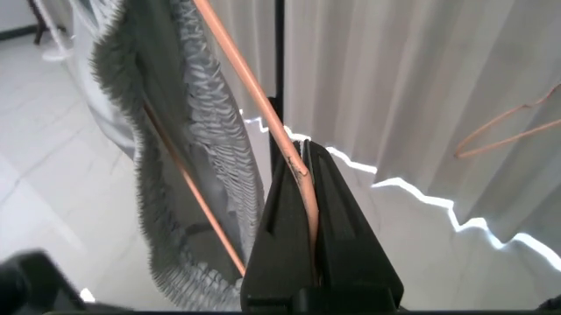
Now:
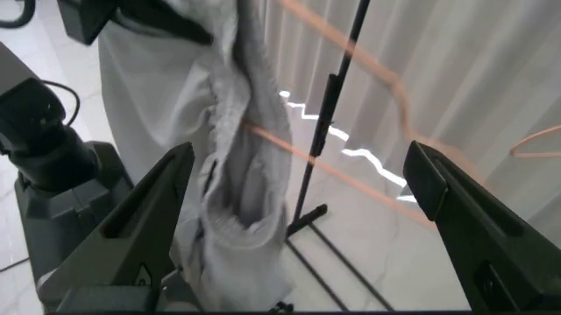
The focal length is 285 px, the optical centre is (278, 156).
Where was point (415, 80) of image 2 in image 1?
[356, 74]
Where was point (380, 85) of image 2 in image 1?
[326, 85]
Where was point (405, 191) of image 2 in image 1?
[377, 180]
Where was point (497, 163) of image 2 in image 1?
[451, 134]
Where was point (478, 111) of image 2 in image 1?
[421, 90]
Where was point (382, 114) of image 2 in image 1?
[335, 112]
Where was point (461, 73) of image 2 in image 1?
[396, 59]
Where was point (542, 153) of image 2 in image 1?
[487, 116]
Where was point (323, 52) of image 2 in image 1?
[263, 66]
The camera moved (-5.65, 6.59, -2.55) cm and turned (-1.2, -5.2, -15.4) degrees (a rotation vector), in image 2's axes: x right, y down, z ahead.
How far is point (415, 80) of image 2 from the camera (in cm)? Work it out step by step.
Same point in image 1: (356, 74)
Lens distortion: small
Without the rotation = (356, 74) rotated by (1.2, 5.2, 15.4) degrees = (406, 93)
Shift in y = 93 - 80 = 13 px
Pixels from centre = 93 - 156 = -63 px
Depth = (focal length × move down - pixels from centre × move ahead) / shift = (285 × 6.59 - (-63) × (-2.55)) / 13 = (1878.15 - 160.65) / 13 = 1717.5 / 13 = 132.1 cm
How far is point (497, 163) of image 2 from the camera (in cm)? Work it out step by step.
Same point in image 1: (451, 134)
Lens distortion: small
Without the rotation = (451, 134) rotated by (1.2, 5.2, 15.4) degrees = (489, 180)
Shift in y = 180 - 163 = 17 px
Pixels from centre = 180 - 156 = 24 px
Depth = (focal length × move down - pixels from centre × move ahead) / shift = (285 × 6.59 - 24 × (-2.55)) / 17 = (1878.15 - (-61.2)) / 17 = 1939.35 / 17 = 114.1 cm
